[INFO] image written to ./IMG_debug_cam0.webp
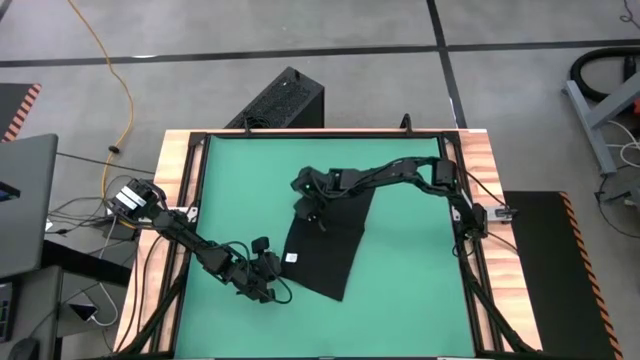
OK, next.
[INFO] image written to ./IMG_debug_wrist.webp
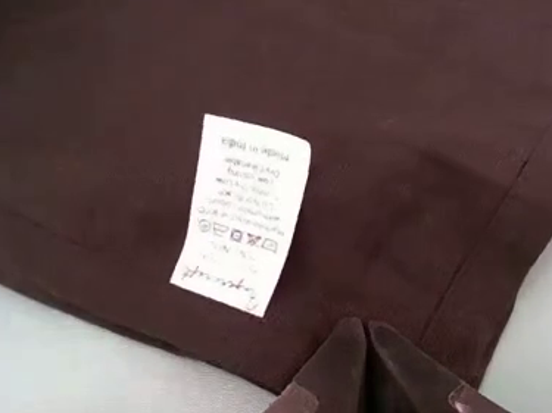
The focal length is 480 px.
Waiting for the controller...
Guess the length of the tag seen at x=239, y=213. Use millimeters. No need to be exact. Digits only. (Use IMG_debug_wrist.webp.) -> 49
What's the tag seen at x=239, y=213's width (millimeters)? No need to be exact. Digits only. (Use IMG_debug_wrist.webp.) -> 29
